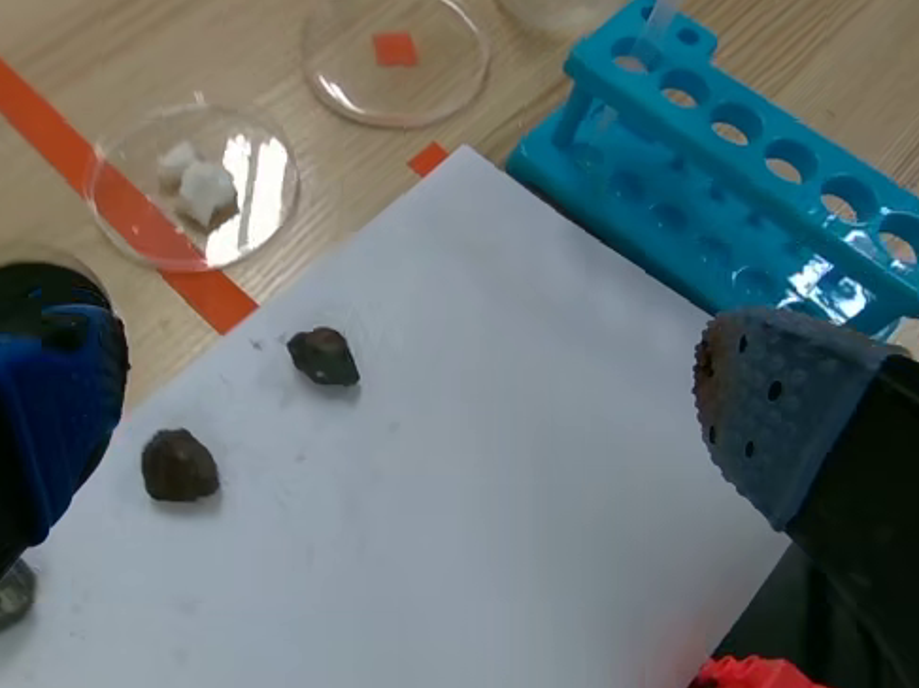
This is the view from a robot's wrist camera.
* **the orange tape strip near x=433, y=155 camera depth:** 13.3 inches
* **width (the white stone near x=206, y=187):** 1.1 inches
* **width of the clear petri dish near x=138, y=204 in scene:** 3.5 inches
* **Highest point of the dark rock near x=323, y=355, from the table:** 0.8 inches
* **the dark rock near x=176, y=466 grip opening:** 0.9 inches
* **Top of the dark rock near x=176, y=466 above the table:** 0.8 inches
